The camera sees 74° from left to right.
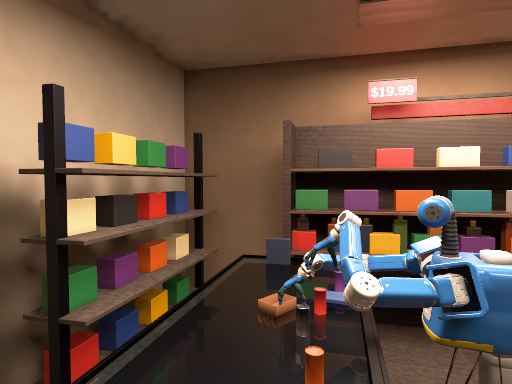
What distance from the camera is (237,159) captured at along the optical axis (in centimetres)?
474.3

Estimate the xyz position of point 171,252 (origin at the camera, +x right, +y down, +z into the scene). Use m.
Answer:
(-0.828, 0.593, 3.313)

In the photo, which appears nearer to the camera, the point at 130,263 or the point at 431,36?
the point at 130,263

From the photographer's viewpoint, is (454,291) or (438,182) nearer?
(454,291)

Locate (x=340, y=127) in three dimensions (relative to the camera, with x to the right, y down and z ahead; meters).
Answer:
(0.983, -0.750, 3.935)

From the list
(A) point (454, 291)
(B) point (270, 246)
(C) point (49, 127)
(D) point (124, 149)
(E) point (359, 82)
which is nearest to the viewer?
(A) point (454, 291)

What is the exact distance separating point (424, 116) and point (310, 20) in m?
1.617

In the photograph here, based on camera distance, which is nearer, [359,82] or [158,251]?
[158,251]

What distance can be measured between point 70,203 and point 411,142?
3.381 m

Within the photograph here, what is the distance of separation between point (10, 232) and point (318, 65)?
3802mm

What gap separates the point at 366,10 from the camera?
10.173 ft

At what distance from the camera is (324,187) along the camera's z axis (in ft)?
13.131

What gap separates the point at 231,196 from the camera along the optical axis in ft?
15.691

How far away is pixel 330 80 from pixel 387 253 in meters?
2.302

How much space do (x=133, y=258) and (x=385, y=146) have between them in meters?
2.885

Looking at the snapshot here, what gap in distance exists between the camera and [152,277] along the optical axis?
8.931 ft

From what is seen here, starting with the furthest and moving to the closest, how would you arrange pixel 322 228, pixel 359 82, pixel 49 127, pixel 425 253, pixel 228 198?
pixel 228 198, pixel 359 82, pixel 322 228, pixel 49 127, pixel 425 253

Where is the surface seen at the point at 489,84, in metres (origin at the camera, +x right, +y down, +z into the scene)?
(2.735, -1.259, 3.961)

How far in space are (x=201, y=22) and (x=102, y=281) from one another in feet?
8.546

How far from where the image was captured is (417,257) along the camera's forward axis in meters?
1.555

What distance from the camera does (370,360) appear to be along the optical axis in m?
1.286

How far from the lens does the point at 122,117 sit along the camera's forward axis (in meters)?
3.530

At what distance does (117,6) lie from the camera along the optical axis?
3087 mm
